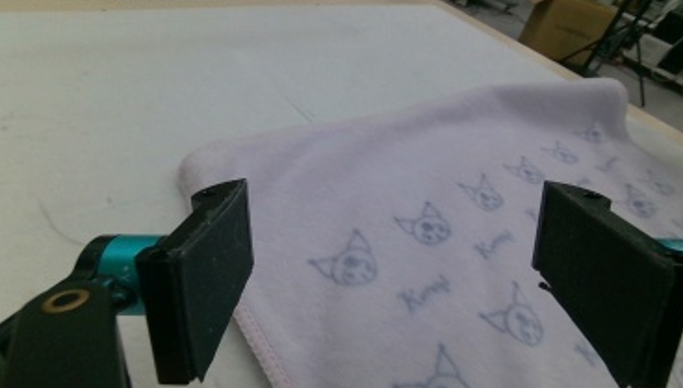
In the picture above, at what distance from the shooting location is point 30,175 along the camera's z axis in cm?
18.0

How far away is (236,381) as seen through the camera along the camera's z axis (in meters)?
0.14

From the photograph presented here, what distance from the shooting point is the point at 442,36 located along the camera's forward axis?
44.4 cm

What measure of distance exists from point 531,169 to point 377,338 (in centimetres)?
18.3

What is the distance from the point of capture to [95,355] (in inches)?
2.00

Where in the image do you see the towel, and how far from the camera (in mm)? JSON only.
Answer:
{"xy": [444, 177], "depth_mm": 246}

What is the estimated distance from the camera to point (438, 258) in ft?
0.65

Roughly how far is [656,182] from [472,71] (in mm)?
180

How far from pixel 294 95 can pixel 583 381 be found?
228 mm

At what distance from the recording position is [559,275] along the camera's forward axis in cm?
8.8

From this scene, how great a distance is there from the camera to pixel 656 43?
8.222 feet

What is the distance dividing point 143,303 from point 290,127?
0.633 ft

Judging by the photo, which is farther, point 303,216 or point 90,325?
point 303,216

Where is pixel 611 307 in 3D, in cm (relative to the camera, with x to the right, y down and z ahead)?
(4.9, 2.0, 7.1)

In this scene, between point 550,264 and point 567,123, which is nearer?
point 550,264

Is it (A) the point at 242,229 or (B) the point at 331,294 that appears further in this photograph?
(B) the point at 331,294

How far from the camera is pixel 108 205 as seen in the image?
178 mm

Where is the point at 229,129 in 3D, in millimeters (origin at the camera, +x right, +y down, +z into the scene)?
(-65, -38, 236)
